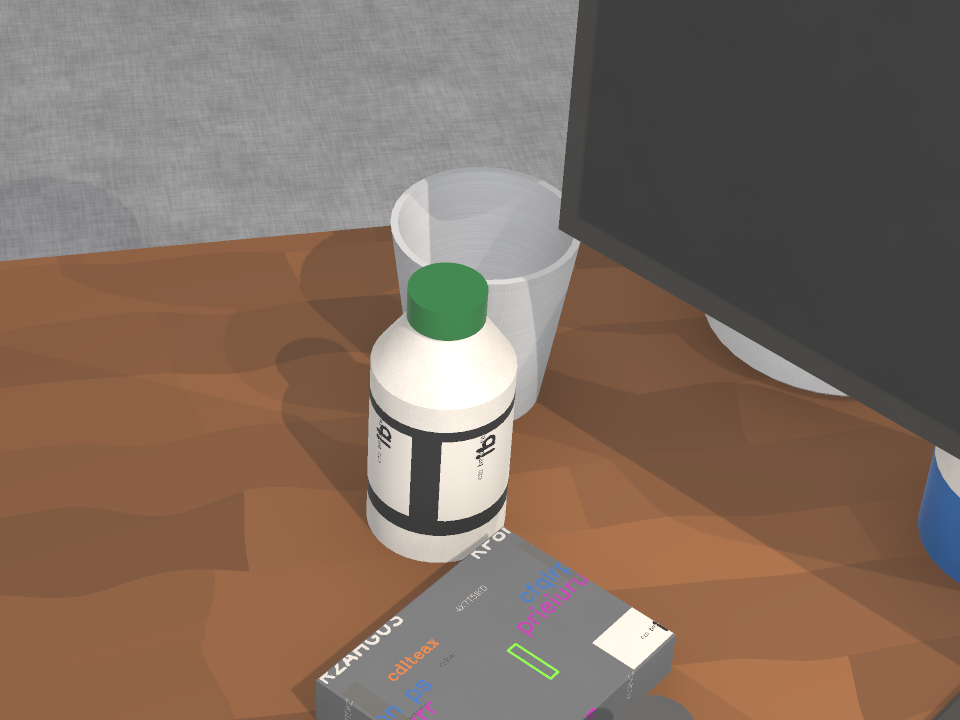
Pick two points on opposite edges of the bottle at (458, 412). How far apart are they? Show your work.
Physical size ≈ 5.5 cm
Edges: (369, 409), (513, 415)
Size in pixels = √((513 - 369)² + (415 - 409)²) = 144 px
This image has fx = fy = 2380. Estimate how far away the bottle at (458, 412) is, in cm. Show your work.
Depth = focal length × physical size / size in pixels = 2380 × 5.5 / 144 = 90.9 cm
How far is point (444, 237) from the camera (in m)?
0.997
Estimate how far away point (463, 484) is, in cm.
90.8
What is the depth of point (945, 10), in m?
0.713
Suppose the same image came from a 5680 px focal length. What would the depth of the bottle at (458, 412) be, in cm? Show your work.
Depth = focal length × physical size / size in pixels = 5680 × 5.5 / 144 = 216.9 cm
